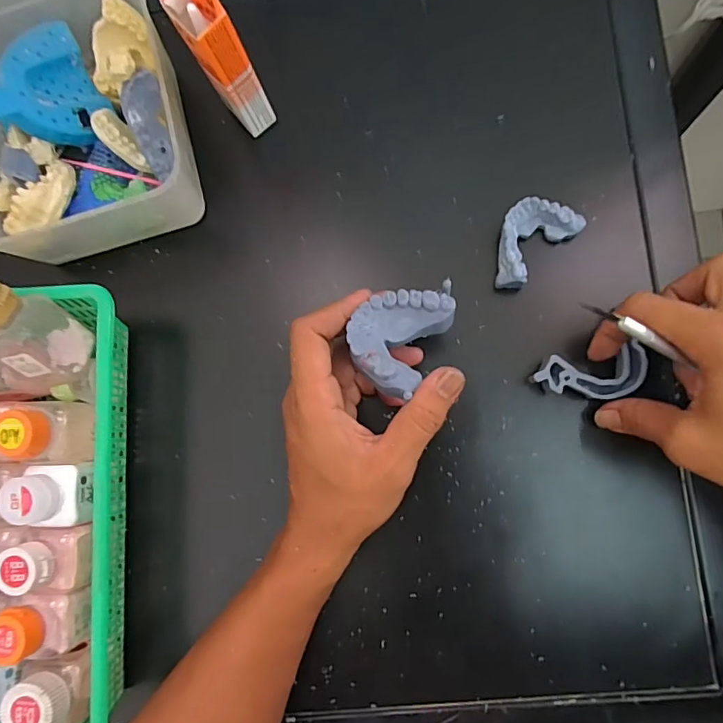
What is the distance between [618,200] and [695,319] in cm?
13.1

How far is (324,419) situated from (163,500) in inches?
7.89

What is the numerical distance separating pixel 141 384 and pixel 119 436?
0.044 m

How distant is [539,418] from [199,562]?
299 mm

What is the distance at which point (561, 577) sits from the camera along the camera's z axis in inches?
13.10

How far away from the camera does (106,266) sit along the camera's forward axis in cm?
39.6

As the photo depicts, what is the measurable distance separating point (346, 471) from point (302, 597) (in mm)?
84

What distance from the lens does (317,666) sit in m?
0.339

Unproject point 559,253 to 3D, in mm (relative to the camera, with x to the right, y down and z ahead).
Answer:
(140, -74, 366)

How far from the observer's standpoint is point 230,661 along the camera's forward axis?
0.287 meters

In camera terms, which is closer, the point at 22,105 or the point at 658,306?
the point at 658,306

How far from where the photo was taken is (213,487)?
0.431 meters

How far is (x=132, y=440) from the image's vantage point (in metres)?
0.383

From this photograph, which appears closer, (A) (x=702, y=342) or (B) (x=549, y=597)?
(A) (x=702, y=342)

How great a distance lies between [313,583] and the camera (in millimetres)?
290

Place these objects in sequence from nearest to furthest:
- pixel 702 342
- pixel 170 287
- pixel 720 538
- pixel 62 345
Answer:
pixel 702 342, pixel 720 538, pixel 62 345, pixel 170 287

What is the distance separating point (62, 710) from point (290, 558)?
0.554 ft

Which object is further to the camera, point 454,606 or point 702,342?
point 454,606

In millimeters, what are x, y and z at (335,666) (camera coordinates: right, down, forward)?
(-18, 215, 339)

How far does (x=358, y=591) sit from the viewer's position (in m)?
0.345

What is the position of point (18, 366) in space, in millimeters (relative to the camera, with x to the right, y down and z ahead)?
(-224, 5, 331)

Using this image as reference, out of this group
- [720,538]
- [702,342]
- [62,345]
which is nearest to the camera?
[702,342]

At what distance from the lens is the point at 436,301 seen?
0.305m
